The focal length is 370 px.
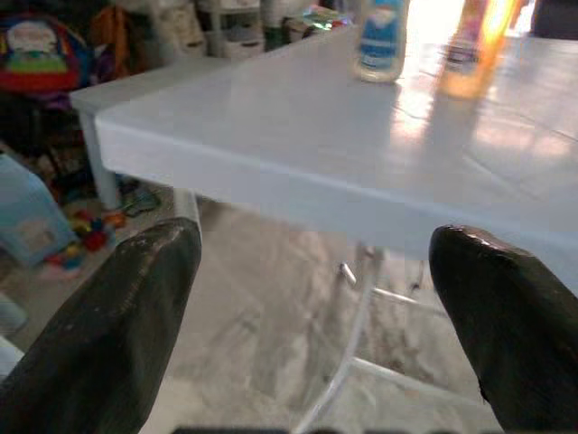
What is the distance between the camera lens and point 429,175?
234 mm

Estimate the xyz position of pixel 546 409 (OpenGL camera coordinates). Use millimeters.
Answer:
(43, -32, -61)

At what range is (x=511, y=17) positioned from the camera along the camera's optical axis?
33.1 cm

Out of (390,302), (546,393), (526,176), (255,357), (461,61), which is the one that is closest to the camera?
(546,393)

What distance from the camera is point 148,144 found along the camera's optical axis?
0.270m

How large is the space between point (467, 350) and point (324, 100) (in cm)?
30.5

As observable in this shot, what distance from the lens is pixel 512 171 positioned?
25.0 cm

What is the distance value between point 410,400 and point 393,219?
80.6cm

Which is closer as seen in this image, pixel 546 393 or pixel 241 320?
pixel 546 393

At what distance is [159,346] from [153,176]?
22.9 centimetres

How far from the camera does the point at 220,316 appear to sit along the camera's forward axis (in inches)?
41.07

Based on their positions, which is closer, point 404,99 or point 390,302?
point 404,99

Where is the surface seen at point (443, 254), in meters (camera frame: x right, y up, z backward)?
(0.039, -0.010, -0.094)

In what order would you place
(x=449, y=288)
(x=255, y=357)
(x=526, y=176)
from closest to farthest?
(x=449, y=288)
(x=526, y=176)
(x=255, y=357)

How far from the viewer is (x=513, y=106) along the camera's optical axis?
1.224ft

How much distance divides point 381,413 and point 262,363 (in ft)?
0.998

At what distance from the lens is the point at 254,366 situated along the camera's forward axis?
0.915 meters

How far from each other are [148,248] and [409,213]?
0.170 m

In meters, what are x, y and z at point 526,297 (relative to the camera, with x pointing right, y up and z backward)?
(0.042, -0.014, -0.064)

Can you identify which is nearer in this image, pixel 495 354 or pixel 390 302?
pixel 495 354

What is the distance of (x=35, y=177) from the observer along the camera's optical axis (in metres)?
1.015

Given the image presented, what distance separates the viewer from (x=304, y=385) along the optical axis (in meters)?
0.880

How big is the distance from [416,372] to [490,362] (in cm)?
95.8
